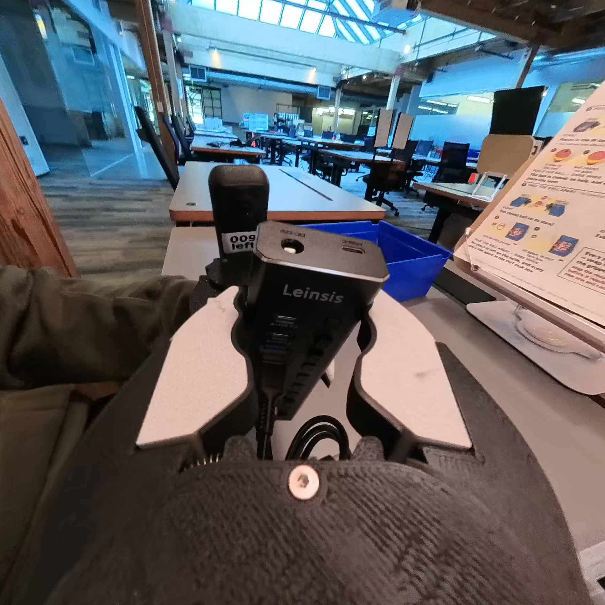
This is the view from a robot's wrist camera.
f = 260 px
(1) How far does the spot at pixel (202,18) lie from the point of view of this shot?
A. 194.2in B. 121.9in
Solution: A. 194.2in
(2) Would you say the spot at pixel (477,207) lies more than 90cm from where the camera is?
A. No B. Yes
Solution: B. Yes
